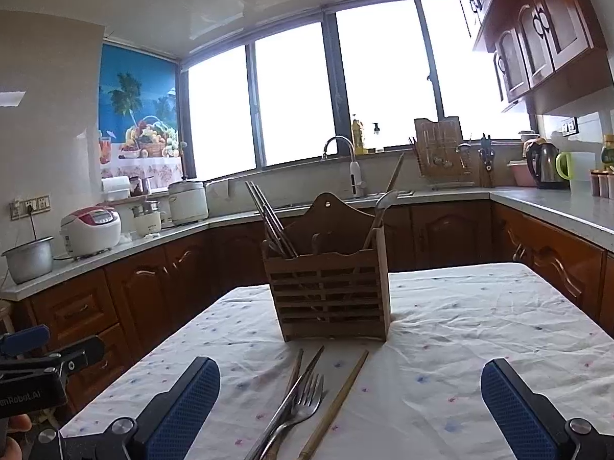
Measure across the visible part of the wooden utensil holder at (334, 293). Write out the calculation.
Physical size ~ 19.3 cm
Edge pixels: (328, 192), (329, 338)
Size in pixels = sqrt((329 - 328)**2 + (338 - 192)**2) = 146 px
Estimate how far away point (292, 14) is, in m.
1.768
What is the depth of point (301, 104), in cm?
202.2
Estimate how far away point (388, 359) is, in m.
0.340
